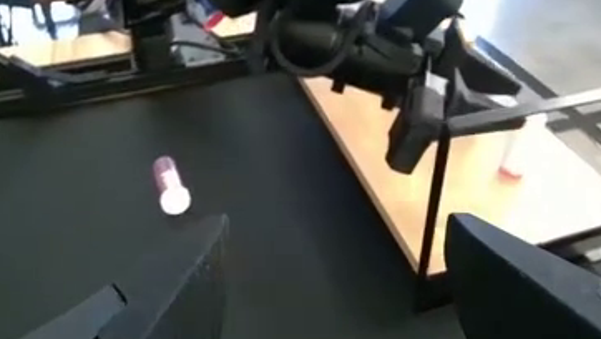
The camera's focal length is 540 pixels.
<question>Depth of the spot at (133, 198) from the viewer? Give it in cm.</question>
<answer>52.5</answer>
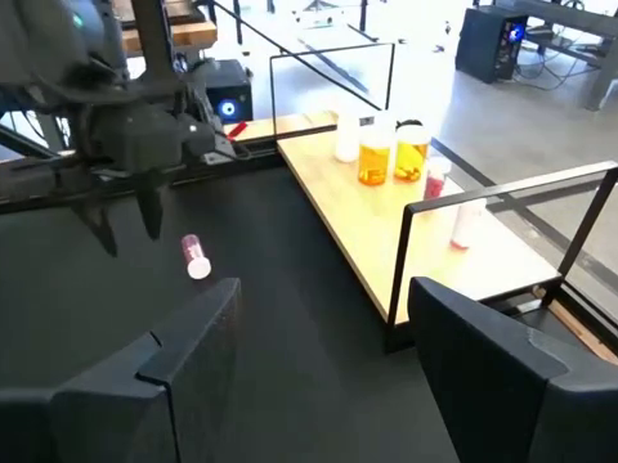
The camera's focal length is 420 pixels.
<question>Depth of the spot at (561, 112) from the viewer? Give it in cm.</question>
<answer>289.7</answer>
